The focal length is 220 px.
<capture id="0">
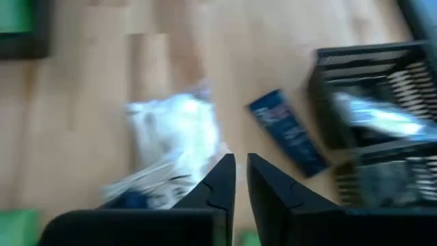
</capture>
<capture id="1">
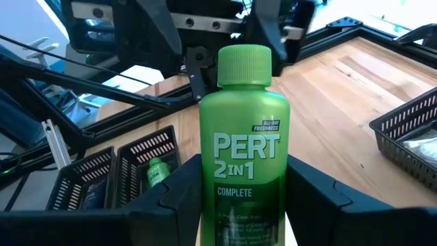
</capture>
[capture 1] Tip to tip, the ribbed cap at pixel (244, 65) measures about 2.1 centimetres.
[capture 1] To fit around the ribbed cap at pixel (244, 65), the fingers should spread 1.5 centimetres.
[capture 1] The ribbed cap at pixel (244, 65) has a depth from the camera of 8.4 centimetres.
